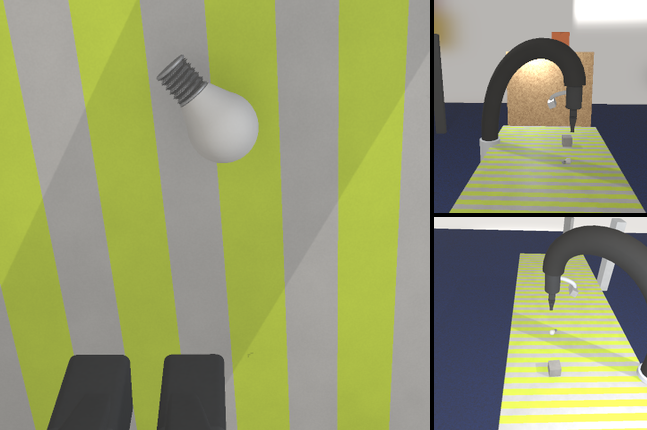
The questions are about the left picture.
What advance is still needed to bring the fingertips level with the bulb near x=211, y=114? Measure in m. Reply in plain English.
Measured along the approach axis, the fingertips are short of the bulb near x=211, y=114 by 0.109 meters.
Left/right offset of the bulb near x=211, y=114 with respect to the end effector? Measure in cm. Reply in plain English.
With respect to the gripper tips, the lateral displacement of the bulb near x=211, y=114 is 1.1 centimeters right.
